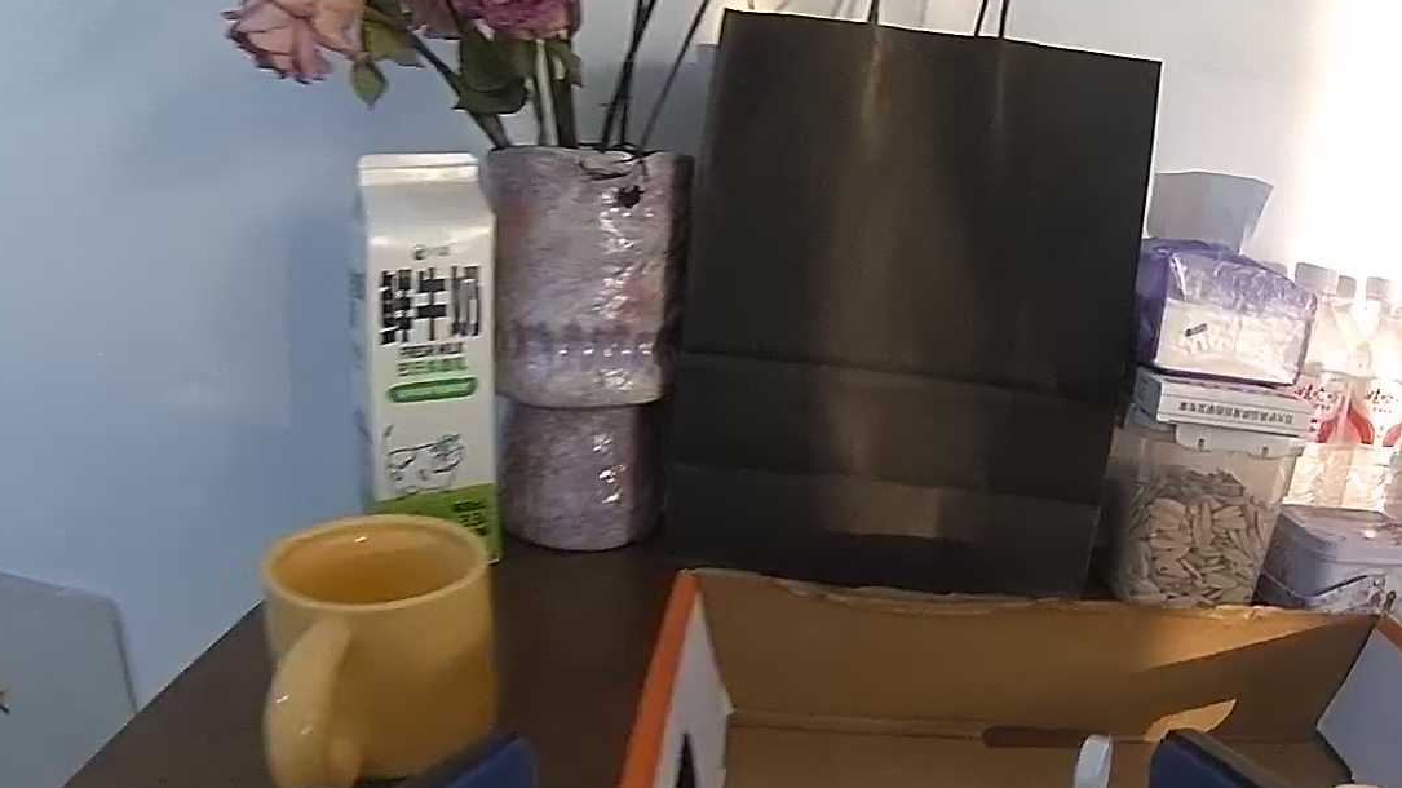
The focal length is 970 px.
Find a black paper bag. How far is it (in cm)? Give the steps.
Location: (918, 218)
Endpoints: (688, 266), (1130, 317)
Apparent span = sqrt((1130 - 688)^2 + (317 - 266)^2) = 445 px
Real span ≈ 25.2 cm
Distance = focal length * real span / apparent span = 970 * 25.2 / 445 = 54.9 cm
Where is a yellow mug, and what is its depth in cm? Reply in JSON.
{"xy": [358, 713], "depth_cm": 31.8}
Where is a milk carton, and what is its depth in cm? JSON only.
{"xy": [423, 218], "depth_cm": 46.3}
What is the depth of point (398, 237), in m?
0.452
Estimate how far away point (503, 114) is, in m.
0.490
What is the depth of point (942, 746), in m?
0.408
